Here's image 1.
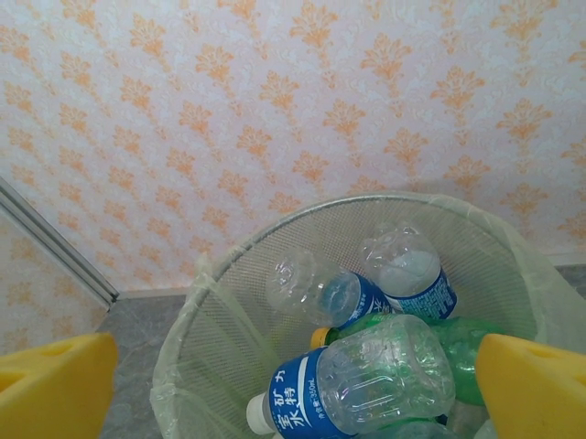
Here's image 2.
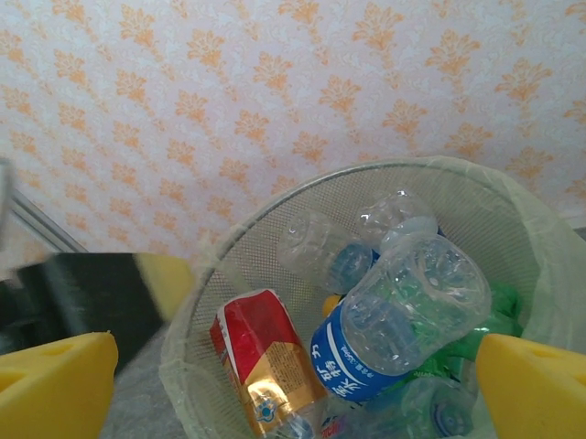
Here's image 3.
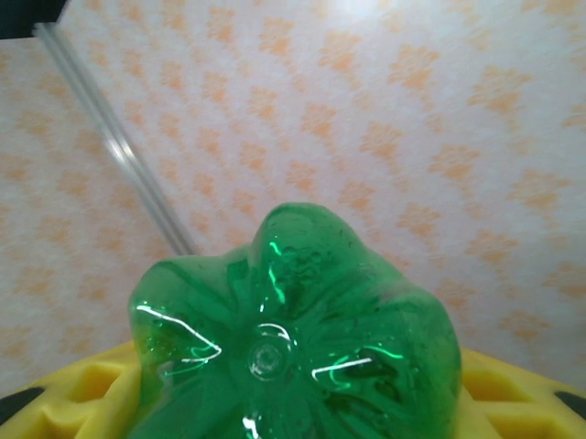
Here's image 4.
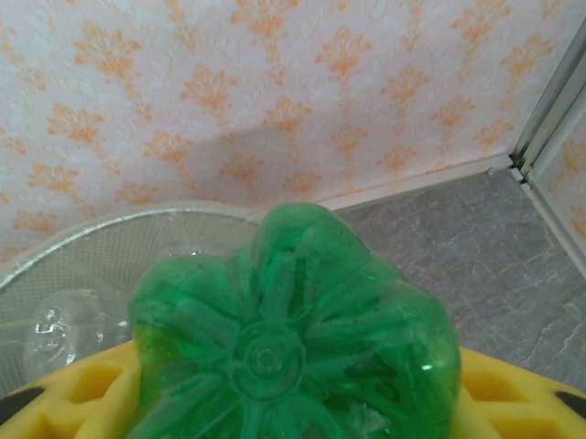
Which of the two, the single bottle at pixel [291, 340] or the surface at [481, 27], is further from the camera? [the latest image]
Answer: the surface at [481, 27]
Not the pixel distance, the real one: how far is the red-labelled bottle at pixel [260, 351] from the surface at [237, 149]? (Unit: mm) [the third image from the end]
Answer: around 388 millimetres
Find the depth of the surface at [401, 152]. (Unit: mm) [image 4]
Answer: around 508 millimetres
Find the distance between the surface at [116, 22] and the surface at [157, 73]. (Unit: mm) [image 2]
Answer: around 77 millimetres
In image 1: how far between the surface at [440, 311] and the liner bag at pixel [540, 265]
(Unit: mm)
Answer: around 119 millimetres
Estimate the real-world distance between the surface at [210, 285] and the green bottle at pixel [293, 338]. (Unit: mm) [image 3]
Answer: around 18 millimetres
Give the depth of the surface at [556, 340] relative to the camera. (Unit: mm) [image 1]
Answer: around 175 millimetres
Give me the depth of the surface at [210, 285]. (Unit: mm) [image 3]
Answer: around 67 millimetres
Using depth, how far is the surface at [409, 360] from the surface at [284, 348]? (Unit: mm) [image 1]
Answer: around 196 millimetres
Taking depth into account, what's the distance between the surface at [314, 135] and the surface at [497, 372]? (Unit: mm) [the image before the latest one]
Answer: around 470 millimetres
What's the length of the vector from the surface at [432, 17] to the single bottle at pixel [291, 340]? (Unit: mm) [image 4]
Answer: around 387 millimetres
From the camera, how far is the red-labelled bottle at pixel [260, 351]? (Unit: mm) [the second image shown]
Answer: around 254 millimetres
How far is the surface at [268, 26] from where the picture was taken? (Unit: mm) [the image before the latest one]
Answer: around 476 millimetres
